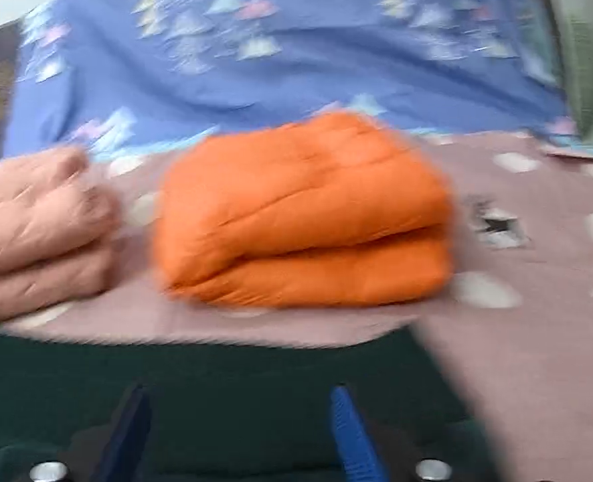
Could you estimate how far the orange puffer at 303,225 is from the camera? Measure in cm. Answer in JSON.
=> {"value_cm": 28.9}
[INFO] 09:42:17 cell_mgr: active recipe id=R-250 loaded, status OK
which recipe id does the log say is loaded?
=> The loaded recipe id is R-250.
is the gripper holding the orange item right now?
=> No, it isn't.
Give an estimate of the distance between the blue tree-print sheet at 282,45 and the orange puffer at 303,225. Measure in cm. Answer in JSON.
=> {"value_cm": 74.5}
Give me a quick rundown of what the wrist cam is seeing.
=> A folded, puffy orange item sits on a dusty pink fabric with pale spots, with a similar folded pink one partly cut off at the left. A blue printed cloth is behind them and a dark green cloth is in front. The gripper fingers show at the bottom, and the image is a bit blurry.
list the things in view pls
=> A folded orange puffy item, a folded pink puffy item, a blue printed cloth, a spotted pink fabric, a dark green cloth and the gripper fingers.
